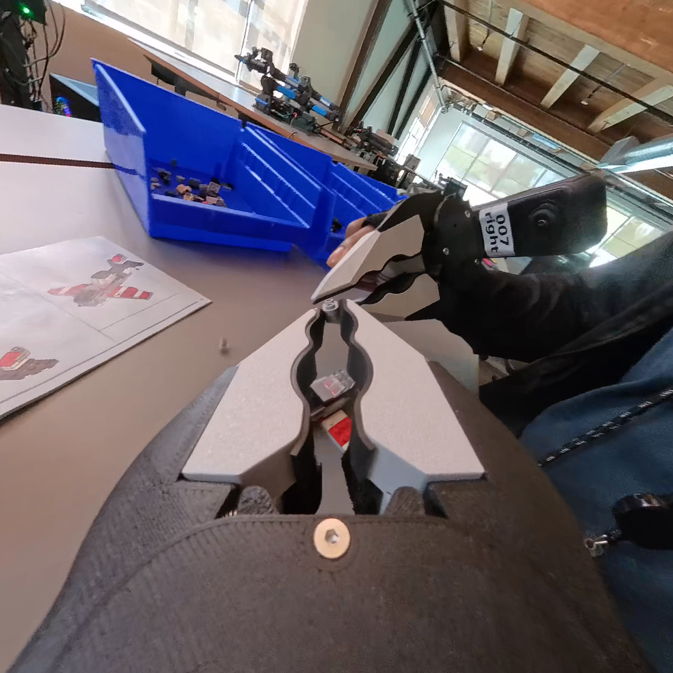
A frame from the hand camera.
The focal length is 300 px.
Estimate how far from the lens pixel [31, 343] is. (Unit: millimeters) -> Around 181 millimeters.
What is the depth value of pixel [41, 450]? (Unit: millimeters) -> Around 146 millimeters.
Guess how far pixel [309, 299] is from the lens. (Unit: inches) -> Around 14.8 inches.
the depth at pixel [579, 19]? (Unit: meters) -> Around 3.309 meters.
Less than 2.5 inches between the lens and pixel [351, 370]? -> No.
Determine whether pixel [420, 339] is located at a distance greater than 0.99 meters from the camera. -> No.
